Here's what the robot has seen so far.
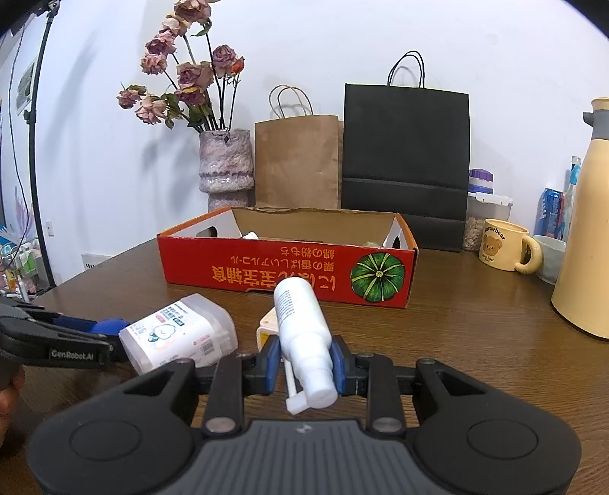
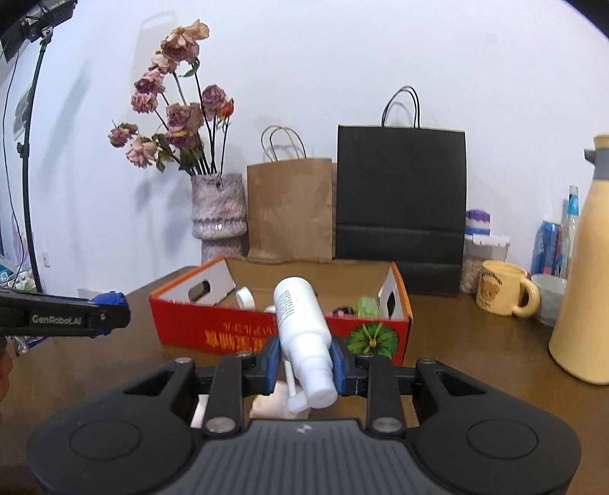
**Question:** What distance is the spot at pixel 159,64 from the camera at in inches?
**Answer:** 16.2

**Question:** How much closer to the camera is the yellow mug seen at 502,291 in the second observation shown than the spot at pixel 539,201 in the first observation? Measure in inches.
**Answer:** 4.0

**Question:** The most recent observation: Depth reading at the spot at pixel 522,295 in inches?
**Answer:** 15.9

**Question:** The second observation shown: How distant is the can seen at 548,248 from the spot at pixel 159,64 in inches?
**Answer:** 37.7

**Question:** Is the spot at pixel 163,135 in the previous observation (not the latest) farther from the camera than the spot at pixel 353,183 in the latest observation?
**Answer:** yes

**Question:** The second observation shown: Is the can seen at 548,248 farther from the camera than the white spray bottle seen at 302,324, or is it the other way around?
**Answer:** can

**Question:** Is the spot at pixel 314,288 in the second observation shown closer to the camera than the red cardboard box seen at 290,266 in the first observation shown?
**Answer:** no

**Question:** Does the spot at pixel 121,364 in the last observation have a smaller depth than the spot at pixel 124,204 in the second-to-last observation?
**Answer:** yes

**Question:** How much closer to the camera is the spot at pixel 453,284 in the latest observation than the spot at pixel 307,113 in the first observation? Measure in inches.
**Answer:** 3.8

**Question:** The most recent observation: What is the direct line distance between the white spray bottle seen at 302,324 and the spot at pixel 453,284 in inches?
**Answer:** 18.4

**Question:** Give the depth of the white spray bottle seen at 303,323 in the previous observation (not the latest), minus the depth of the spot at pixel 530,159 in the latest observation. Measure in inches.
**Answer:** -13.4

